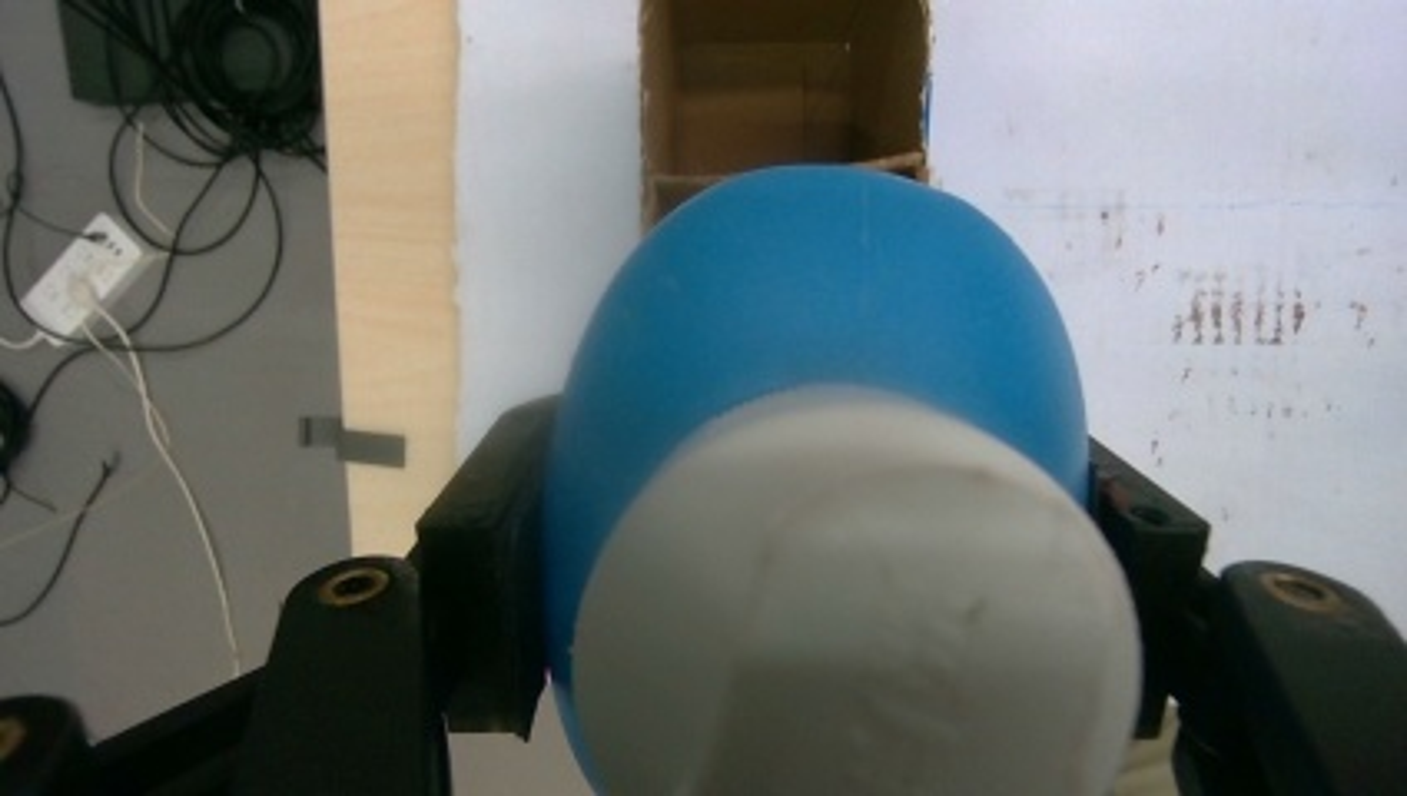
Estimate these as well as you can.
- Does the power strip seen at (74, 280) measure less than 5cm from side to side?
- no
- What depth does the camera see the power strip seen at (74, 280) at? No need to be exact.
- I'd estimate 115cm.
